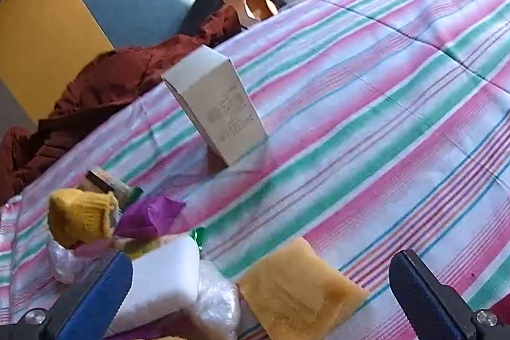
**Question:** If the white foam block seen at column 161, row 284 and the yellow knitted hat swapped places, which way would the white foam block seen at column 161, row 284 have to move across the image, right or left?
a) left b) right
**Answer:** a) left

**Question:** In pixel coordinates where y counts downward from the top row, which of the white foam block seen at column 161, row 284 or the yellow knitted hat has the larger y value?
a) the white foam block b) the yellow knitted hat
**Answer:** a) the white foam block

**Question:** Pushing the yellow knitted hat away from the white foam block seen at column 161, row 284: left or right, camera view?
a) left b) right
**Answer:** a) left

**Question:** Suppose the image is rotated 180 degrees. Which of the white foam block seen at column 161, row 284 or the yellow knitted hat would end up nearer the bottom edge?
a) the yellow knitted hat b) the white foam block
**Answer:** a) the yellow knitted hat

